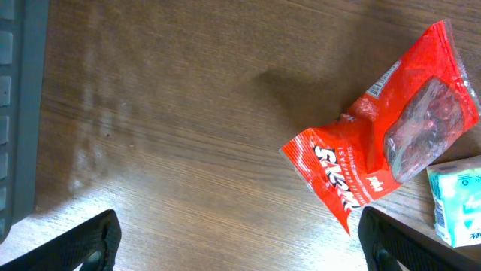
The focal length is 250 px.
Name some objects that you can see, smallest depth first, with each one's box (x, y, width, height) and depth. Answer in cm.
- red plastic packet: [281, 20, 198, 213]; 17.6 cm
- white and teal packet: [427, 156, 54, 92]; 20.9 cm

